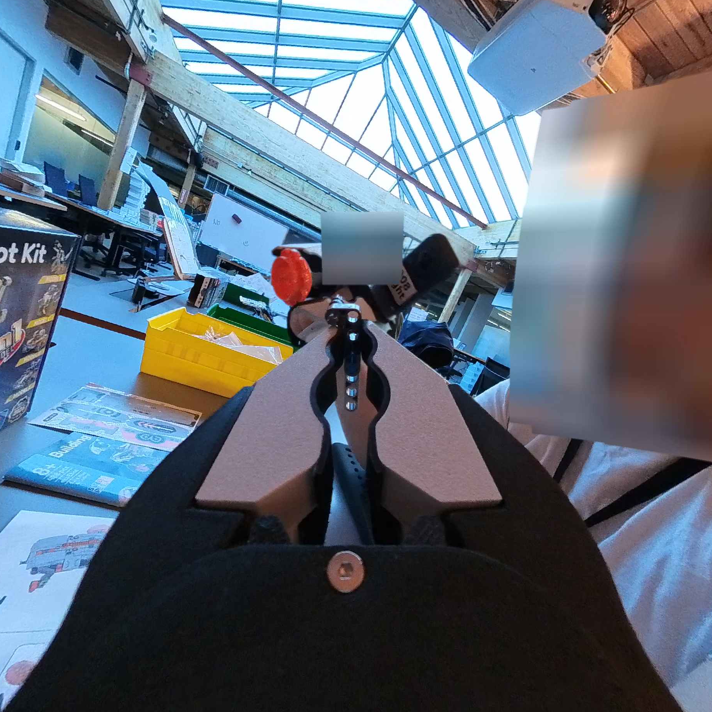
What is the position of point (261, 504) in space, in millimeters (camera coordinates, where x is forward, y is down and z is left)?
(64, 30, 19)

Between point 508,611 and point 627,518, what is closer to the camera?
point 508,611

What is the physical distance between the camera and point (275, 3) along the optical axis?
4.95 metres

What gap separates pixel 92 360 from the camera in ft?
1.80

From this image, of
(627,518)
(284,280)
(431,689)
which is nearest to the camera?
(431,689)

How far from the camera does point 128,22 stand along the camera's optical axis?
4251 mm

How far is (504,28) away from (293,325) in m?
2.44

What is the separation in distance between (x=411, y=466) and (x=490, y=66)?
2718 mm

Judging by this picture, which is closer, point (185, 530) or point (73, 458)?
point (185, 530)

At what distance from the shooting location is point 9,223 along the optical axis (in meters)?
0.25

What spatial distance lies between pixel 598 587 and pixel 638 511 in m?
0.36

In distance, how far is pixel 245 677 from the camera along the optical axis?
40mm

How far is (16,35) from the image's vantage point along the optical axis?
4220 mm

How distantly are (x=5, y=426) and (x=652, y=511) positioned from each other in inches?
26.15

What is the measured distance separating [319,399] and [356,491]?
1.410 ft

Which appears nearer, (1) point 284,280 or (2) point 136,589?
(2) point 136,589

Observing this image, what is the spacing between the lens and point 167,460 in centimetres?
7.3

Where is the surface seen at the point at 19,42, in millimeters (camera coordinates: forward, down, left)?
(4281, -4336, 4673)

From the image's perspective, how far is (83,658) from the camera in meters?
0.04

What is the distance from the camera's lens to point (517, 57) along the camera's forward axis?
5.917 feet

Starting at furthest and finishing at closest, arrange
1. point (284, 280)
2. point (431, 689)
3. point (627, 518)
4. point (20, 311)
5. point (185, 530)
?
point (627, 518)
point (20, 311)
point (284, 280)
point (185, 530)
point (431, 689)

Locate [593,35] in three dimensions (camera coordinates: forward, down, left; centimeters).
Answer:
(149.5, -153.8, -113.7)

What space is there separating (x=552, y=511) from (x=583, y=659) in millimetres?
24
